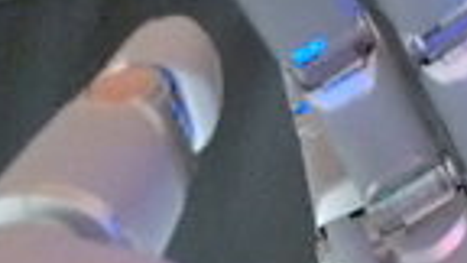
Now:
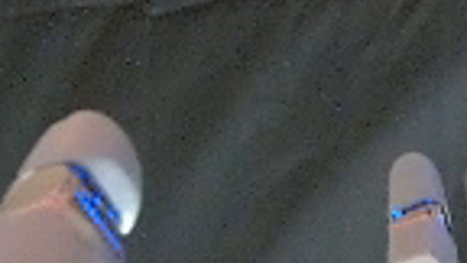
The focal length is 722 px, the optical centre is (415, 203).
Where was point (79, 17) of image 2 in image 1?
out of view
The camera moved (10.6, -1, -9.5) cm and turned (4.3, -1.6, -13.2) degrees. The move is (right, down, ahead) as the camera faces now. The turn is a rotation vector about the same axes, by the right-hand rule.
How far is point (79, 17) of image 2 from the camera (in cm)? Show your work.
Same point in image 1: out of view, so can't triangulate
Estimated depth ≈ 72.4 cm
